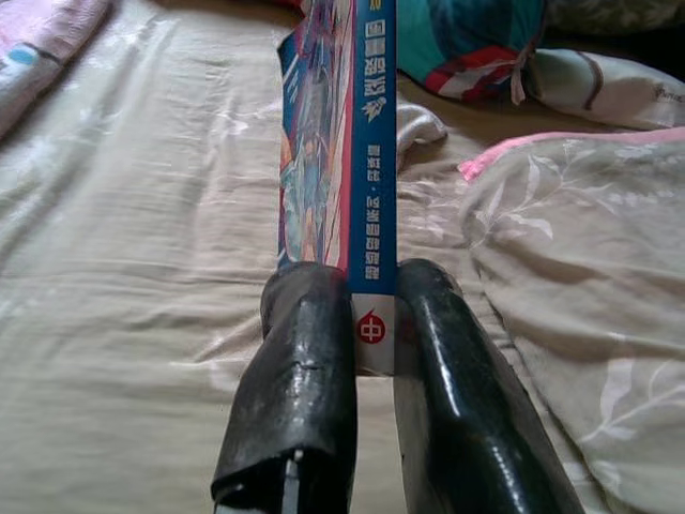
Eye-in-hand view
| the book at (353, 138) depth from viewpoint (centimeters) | 9.5 |
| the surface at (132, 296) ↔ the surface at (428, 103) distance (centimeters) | 50.0 |
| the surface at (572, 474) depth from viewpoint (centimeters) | 32.8 |
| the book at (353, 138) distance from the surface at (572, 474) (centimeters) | 35.2 |
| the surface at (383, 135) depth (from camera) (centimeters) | 9.4 |
